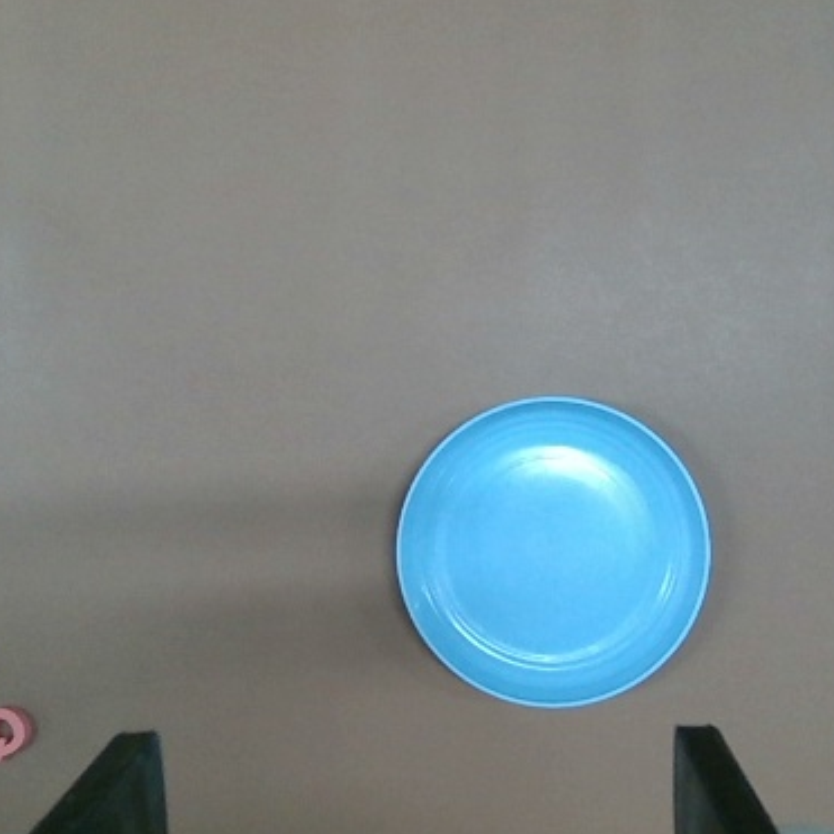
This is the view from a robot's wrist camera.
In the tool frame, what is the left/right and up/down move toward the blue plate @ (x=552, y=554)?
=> 6.3 centimeters to the right and 7.1 centimeters down.
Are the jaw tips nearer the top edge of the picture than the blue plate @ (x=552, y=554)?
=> No.
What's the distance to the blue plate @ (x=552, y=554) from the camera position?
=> 56.7 centimeters.
